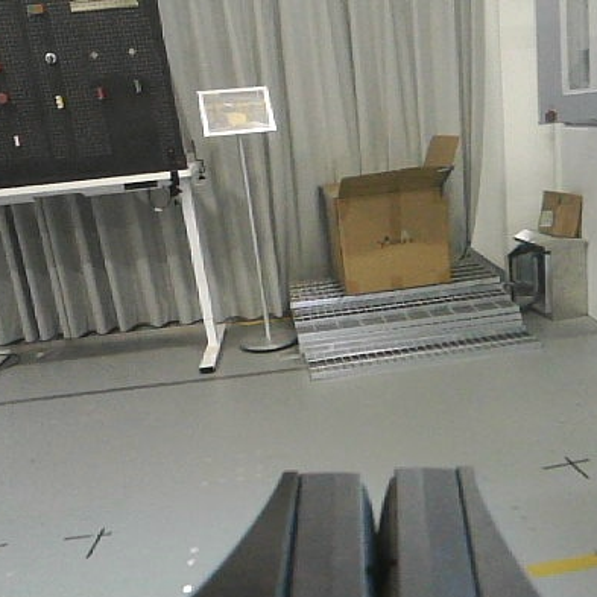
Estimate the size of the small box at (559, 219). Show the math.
Actual size ≈ 18.9 cm
Edges: (558, 236), (562, 194)
Size in the image = sqrt((562 - 558)^2 + (236 - 194)^2) = 42 px
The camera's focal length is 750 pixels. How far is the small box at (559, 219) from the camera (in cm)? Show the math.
Depth = focal length * actual size / size in the image = 750 * 18.9 / 42 = 337.5 cm
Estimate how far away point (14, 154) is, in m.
2.91
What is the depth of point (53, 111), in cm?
288.3
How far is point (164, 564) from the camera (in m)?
1.83
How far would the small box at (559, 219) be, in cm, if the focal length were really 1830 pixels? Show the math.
Depth = focal length * actual size / size in the image = 1830 * 18.9 / 42 = 823.5 cm
